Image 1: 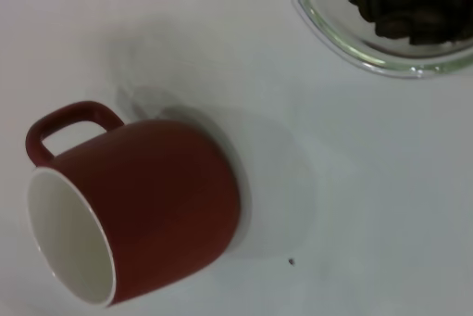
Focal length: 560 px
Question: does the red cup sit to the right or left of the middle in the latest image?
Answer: left

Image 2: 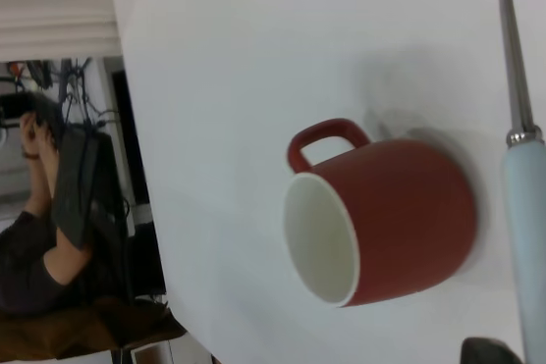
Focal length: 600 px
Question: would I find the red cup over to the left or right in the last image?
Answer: right

